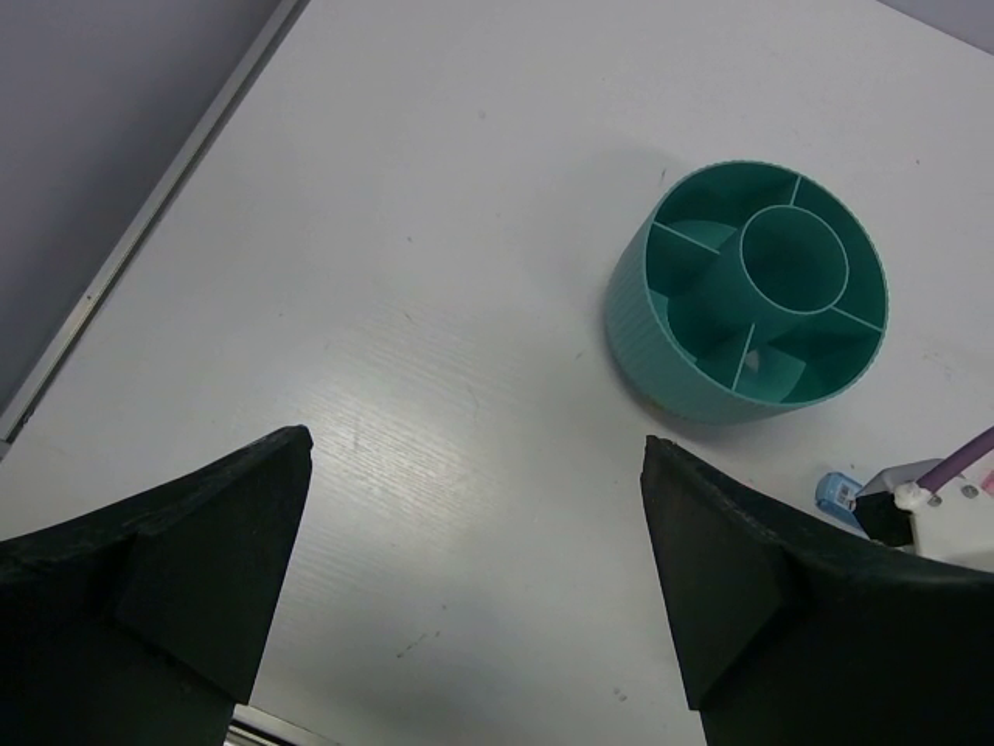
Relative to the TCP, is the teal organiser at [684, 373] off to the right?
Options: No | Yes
Yes

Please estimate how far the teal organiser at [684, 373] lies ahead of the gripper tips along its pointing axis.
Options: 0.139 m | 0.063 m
0.139 m

